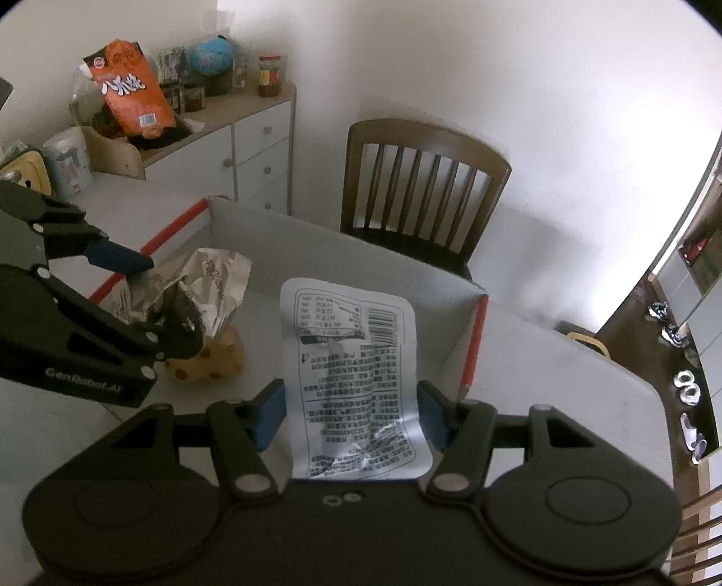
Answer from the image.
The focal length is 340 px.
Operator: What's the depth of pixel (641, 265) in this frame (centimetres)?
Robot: 81.5 centimetres
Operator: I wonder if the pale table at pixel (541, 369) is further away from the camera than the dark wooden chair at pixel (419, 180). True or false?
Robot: false
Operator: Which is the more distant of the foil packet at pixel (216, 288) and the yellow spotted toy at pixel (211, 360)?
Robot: the yellow spotted toy
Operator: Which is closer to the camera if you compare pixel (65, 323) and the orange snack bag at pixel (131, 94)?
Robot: pixel (65, 323)
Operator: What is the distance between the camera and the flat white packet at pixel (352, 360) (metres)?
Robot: 0.140 metres
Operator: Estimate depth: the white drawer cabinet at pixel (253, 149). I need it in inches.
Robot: 33.0 inches
